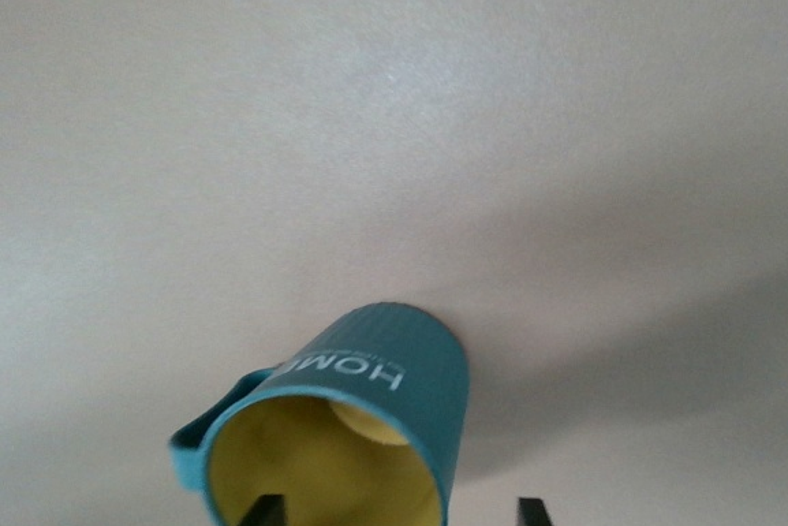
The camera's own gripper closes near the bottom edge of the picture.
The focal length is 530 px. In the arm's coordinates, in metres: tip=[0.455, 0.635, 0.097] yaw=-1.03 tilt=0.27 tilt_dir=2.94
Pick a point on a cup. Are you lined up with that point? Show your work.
Cup: at (347, 431)
Spot straight below the gripper: (453, 388)
Offset right in the picture ~ -0.050 m
Offset up in the picture ~ -0.020 m
Picture right, in the arm's axes = (cos(yaw), sin(yaw)) = (cos(-1.03), sin(-1.03)) = (0.515, -0.857)
Picture up, in the arm's axes = (-sin(yaw), cos(yaw)) = (0.857, 0.515)
Move = offset right * picture right + offset up * picture up = -0.050 * (0.515, -0.857) + (-0.020) * (0.857, 0.515) = (-0.043, 0.033) m
Goal = tip + move = (0.455, 0.635) + (-0.043, 0.033) = (0.412, 0.668) m
Length of the move = sqrt((-0.043)**2 + 0.033**2) = 0.054 m
Lined up (within 0.02 m)? 0.054 >= 0.02, so no
